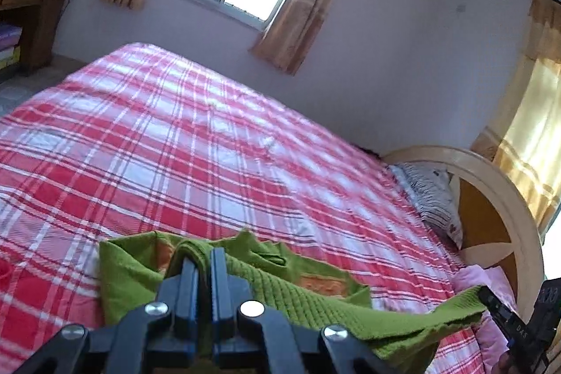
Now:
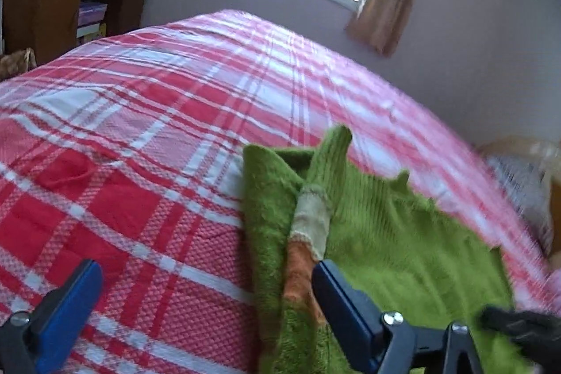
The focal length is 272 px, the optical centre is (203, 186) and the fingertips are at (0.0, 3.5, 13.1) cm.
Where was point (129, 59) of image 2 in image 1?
[26, 149]
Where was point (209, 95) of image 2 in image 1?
[83, 186]
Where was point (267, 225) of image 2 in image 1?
[112, 297]
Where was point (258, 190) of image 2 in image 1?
[106, 275]
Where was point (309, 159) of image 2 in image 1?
[148, 243]
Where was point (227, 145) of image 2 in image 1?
[92, 236]
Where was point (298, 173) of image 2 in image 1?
[136, 256]
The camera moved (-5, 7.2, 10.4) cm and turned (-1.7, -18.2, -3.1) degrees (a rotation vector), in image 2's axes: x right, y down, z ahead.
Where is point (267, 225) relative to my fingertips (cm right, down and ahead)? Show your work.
Same point in image 1: (112, 297)
Lens distortion: too large to triangulate
Estimated depth ≈ 13.8 cm
Right of the camera = (x − centre x) × depth ÷ focal length = (267 − 203) × 13.8 ÷ 272 = 3.2 cm
Down from the camera = (y − centre y) × depth ÷ focal length = (225 − 186) × 13.8 ÷ 272 = 2.0 cm
Offset = (right, down, depth) − fingertips = (3.2, 2.0, 13.8) − (0.0, 3.5, 13.1) = (3.2, -1.5, 0.7) cm
If I closed now, would that point be between the fingertips? maybe
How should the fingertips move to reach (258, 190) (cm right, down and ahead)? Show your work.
Same point in image 1: (106, 275)
Lens distortion: too large to triangulate
Estimated depth ≈ 15.4 cm
Right of the camera = (x − centre x) × depth ÷ focal length = (258 − 203) × 15.4 ÷ 272 = 3.1 cm
Down from the camera = (y − centre y) × depth ÷ focal length = (190 − 186) × 15.4 ÷ 272 = 0.2 cm
Offset = (right, down, depth) − fingertips = (3.1, 0.2, 15.4) − (0.0, 3.5, 13.1) = (3.1, -3.3, 2.3) cm
If I closed now, would that point be between the fingertips? no
